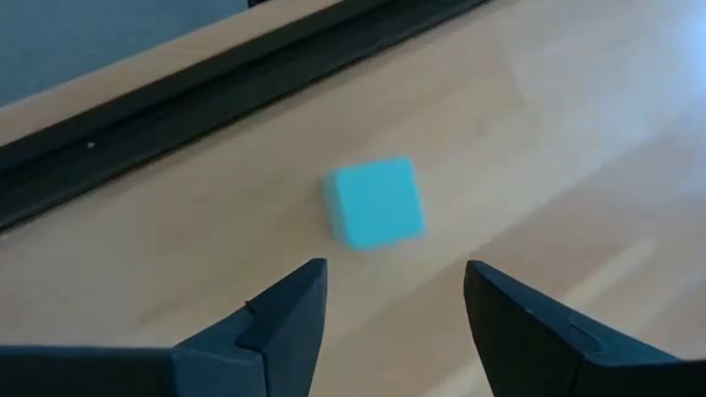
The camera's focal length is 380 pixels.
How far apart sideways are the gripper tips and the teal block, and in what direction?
0.6 centimeters to the left

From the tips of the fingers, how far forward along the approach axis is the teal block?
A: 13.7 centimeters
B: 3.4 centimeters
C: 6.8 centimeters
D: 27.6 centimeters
B

